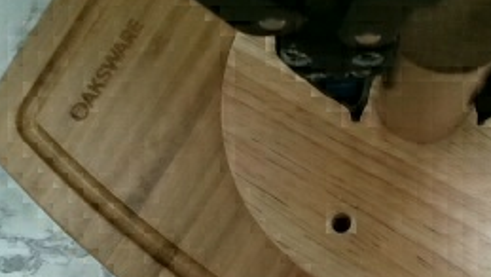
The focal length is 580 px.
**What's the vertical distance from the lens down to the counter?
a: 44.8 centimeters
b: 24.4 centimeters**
b

